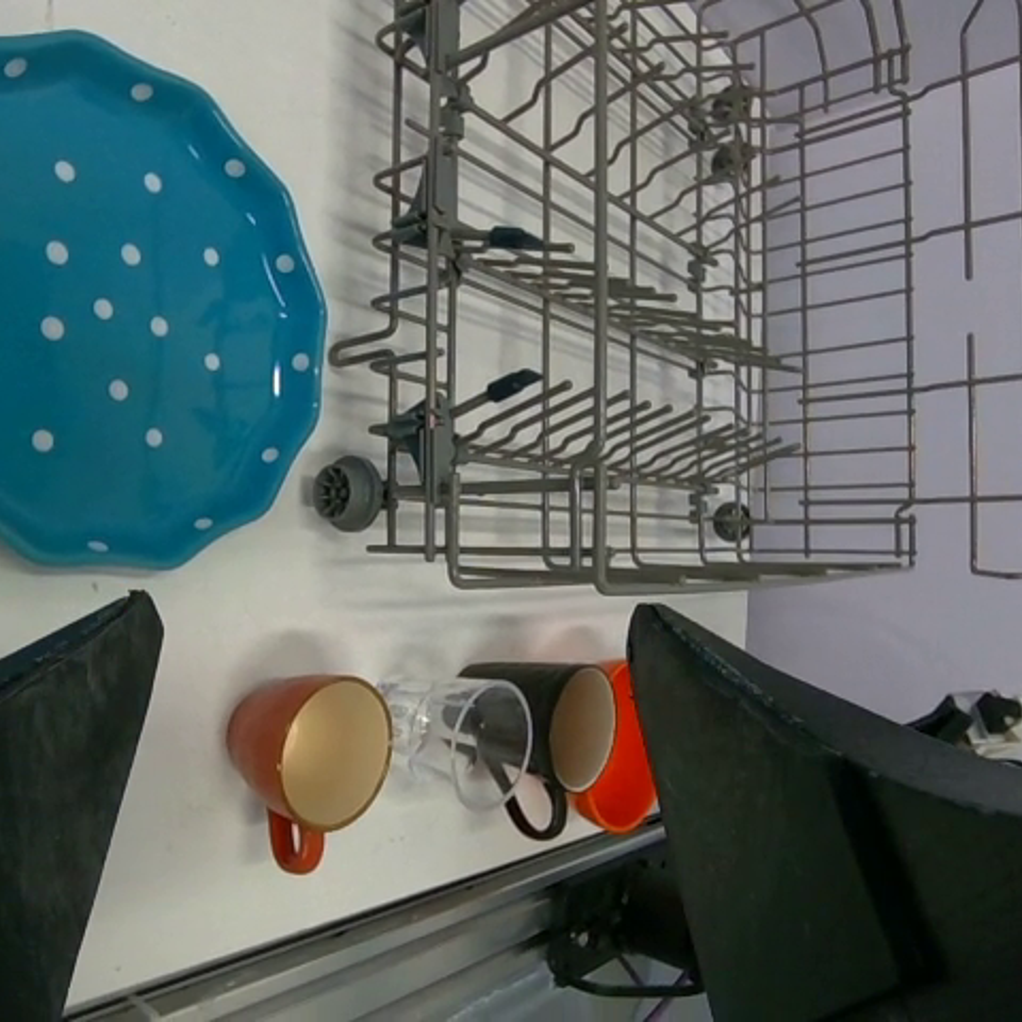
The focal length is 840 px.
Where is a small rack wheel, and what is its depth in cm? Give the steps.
Pixel: (348, 490)
Opposite edges: (349, 456), (349, 531)
Apparent size = 531 - 456 = 75 px
Physical size ≈ 3.5 cm
Depth = focal length · physical size / apparent size = 840 · 3.5 / 75 = 39.2 cm
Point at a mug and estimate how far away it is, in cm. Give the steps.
Pixel: (309, 739)
Opposite edges: (285, 679), (348, 824)
Apparent size = √((348 - 285)² + (824 - 679)²) = 158 px
Physical size ≈ 6.7 cm
Depth = focal length · physical size / apparent size = 840 · 6.7 / 158 = 35.6 cm
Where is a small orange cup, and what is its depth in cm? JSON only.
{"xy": [618, 803], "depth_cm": 54.7}
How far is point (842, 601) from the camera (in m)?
0.83
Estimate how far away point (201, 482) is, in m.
0.35
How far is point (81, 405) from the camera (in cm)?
31.4
